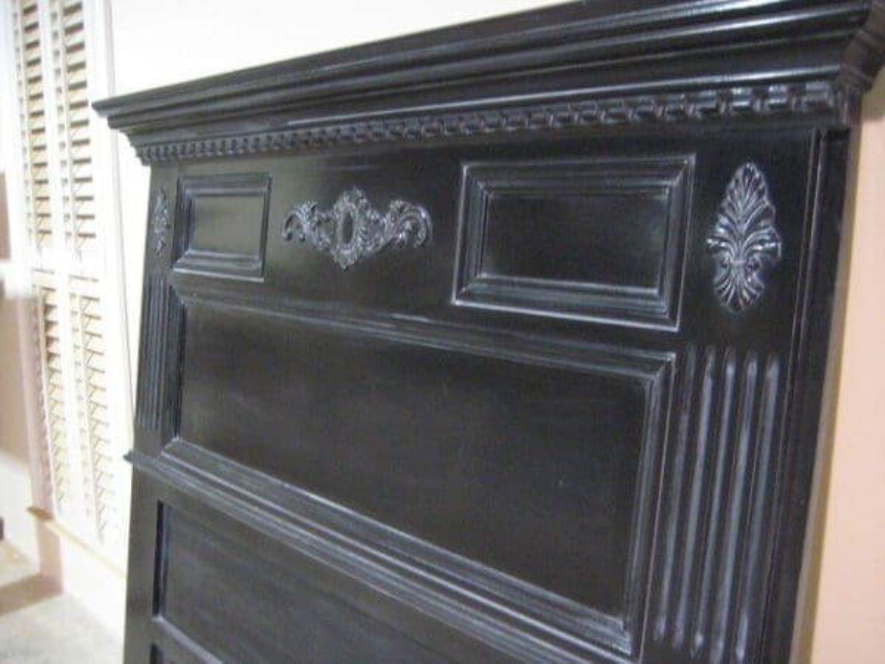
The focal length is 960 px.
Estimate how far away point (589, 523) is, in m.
1.289
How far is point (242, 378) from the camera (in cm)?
181.0
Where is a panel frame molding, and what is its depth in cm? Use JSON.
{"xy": [561, 289], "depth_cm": 128.9}
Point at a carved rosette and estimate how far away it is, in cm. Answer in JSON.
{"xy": [744, 239], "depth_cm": 113.3}
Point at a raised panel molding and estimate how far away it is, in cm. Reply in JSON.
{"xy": [565, 232], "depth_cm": 129.0}
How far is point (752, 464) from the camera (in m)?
1.134
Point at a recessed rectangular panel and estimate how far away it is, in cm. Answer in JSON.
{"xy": [446, 440], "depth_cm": 144.3}
